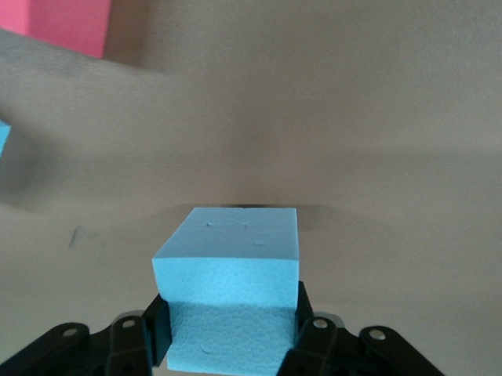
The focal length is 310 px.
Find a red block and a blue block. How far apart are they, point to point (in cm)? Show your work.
Red block: at (74, 25), depth ≈ 15.2 cm
Blue block: at (227, 268), depth ≈ 12.1 cm
Difference across the image ≈ 14.0 cm
Depth difference = 15.2 − 12.1 = 3.1 cm
Straight-line distance = √(difference across the image² + depth difference²) = √(14.0² + 3.1²) = 14.3 cm
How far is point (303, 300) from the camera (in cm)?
13.5
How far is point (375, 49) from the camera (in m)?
0.173
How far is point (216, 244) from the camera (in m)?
0.132
